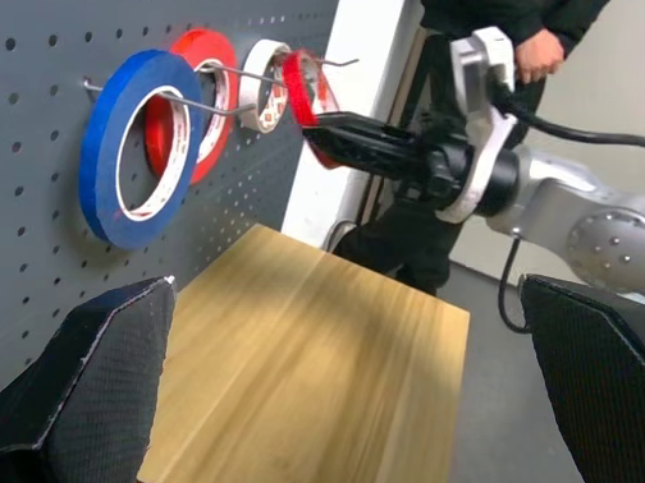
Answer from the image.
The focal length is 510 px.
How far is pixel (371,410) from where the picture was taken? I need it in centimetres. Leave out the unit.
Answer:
41.8
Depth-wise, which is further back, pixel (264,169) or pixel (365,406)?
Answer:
pixel (264,169)
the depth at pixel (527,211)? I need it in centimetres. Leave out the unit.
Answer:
35.6
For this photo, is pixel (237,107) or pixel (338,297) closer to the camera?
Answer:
pixel (237,107)
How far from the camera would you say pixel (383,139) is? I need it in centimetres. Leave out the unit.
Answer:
35.1
